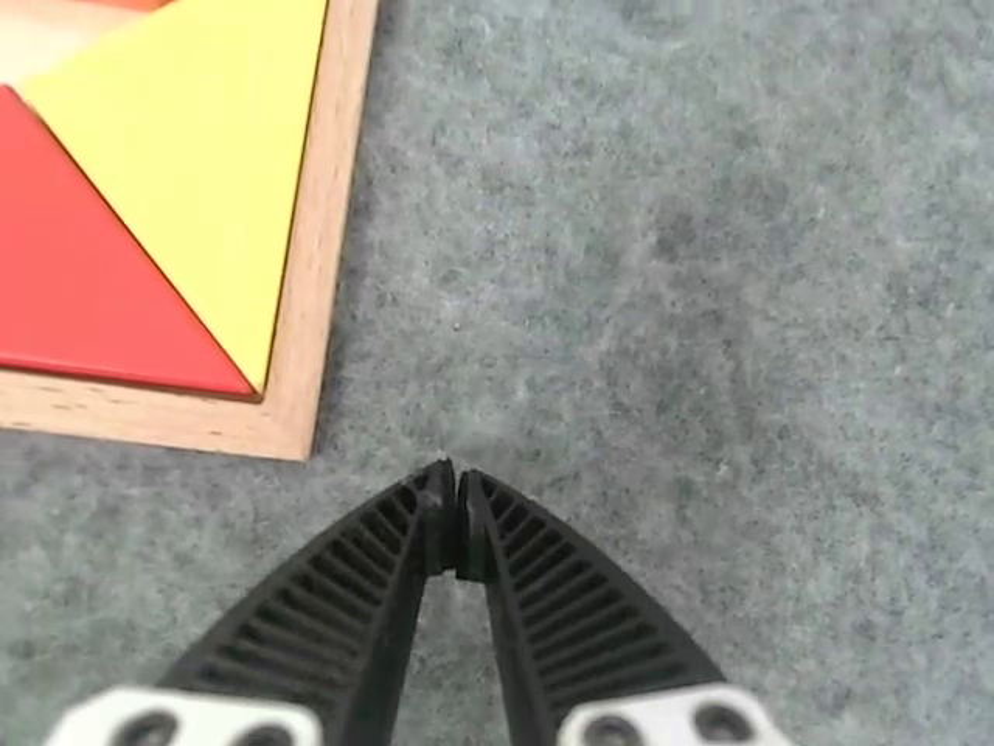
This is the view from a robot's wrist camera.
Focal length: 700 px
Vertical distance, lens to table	14.4 cm
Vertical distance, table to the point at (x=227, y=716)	6.5 cm
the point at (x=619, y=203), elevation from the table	0.0 cm
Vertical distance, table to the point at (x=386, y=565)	3.5 cm
